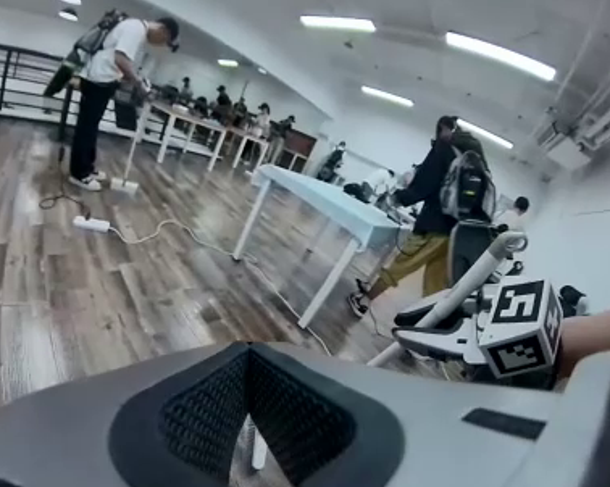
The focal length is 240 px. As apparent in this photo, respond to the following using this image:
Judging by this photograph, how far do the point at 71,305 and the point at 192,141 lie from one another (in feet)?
15.285

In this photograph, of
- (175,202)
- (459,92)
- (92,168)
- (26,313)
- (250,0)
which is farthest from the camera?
(459,92)

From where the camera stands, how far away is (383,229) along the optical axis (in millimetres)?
1378

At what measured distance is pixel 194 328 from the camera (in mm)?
1068

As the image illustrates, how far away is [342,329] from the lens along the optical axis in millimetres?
1720

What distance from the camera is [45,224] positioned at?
93.6 centimetres

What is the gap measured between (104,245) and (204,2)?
4.053 metres

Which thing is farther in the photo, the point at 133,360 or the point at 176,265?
the point at 176,265

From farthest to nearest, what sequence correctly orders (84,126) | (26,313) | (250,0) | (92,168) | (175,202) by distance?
(250,0), (175,202), (92,168), (84,126), (26,313)

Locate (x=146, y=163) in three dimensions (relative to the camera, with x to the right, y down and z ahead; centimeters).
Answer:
(-196.2, -100.4, 252.6)

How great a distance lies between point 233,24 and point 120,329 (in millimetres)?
4741

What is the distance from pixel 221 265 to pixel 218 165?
3156mm

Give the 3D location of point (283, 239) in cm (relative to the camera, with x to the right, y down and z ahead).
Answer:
(-22.8, -4.2, 261.5)

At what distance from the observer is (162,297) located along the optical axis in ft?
3.621

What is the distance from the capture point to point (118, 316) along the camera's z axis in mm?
860

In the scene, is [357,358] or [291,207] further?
[291,207]

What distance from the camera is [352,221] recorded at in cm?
126.3

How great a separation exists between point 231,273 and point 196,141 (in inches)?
167.58

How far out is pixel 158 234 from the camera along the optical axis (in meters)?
1.518

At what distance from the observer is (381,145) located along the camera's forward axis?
5886 mm

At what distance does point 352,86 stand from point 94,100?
6.376 m

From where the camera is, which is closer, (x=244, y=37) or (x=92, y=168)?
(x=92, y=168)

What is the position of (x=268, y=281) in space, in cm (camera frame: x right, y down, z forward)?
(-25.8, 28.0, 176.6)
